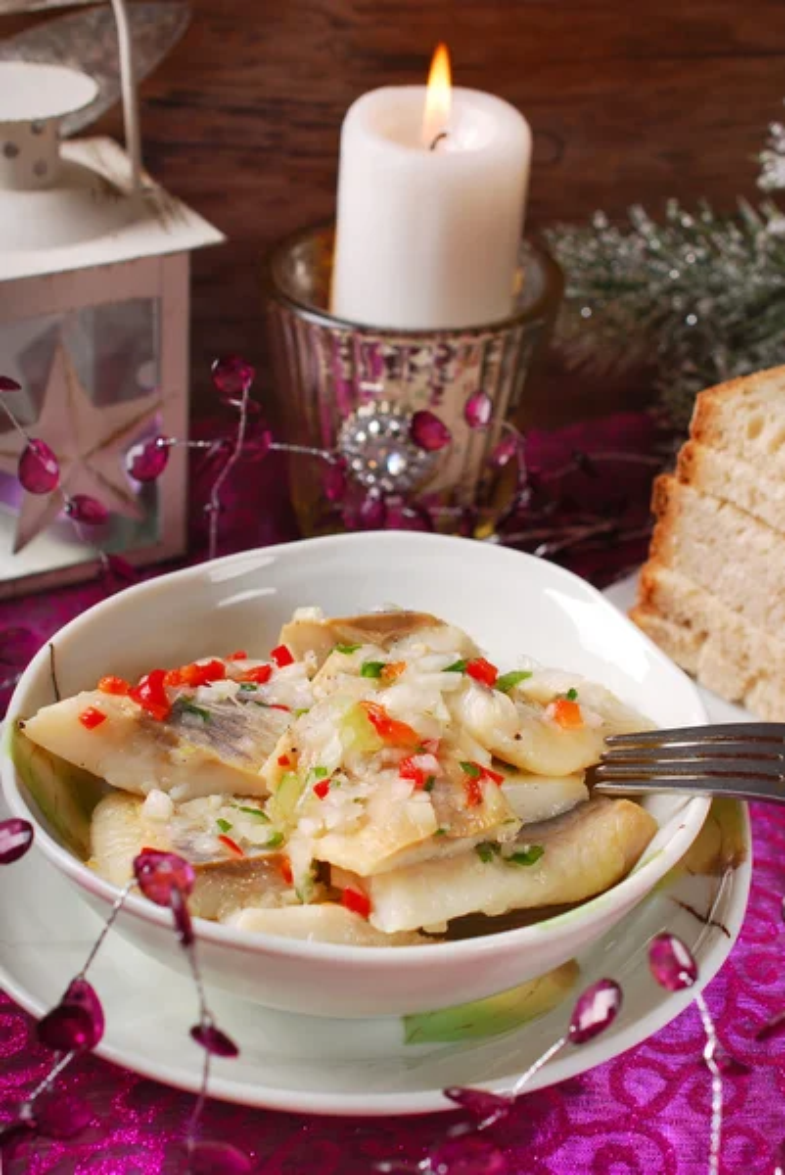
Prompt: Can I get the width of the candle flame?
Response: 7 mm

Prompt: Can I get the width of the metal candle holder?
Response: 85 mm

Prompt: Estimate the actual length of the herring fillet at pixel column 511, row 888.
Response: 66 mm

